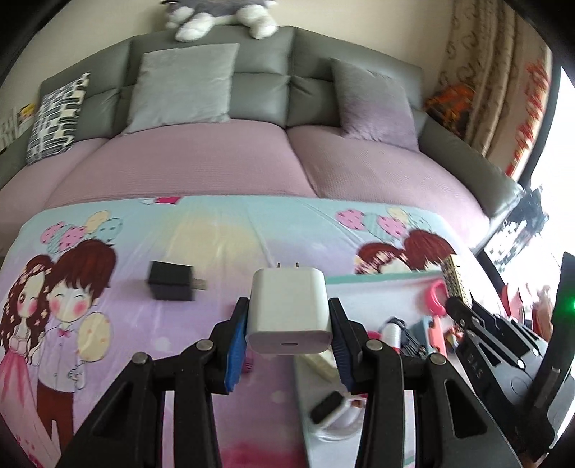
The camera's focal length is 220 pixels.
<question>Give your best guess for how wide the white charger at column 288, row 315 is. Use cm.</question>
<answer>Just about 3.9 centimeters.</answer>
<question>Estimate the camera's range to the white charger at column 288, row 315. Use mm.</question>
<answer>101 millimeters, roughly.</answer>
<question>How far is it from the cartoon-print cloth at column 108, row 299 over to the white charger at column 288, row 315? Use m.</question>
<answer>0.255 meters</answer>
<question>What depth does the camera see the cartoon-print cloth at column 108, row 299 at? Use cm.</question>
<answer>20.9 centimeters or so.</answer>
